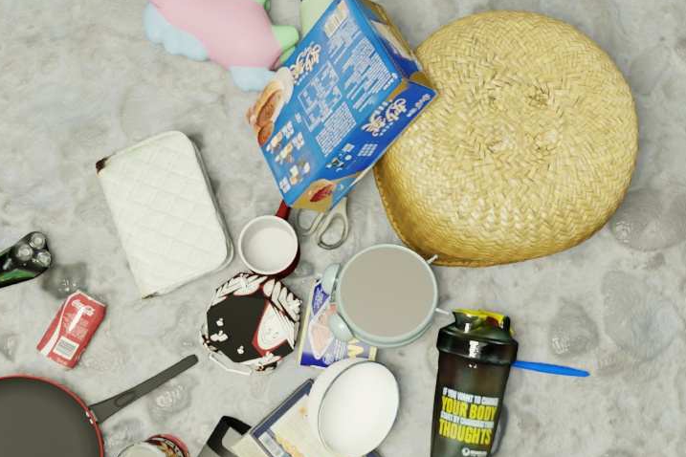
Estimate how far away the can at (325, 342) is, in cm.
109.6
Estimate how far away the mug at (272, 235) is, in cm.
110.4
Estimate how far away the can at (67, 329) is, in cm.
112.0
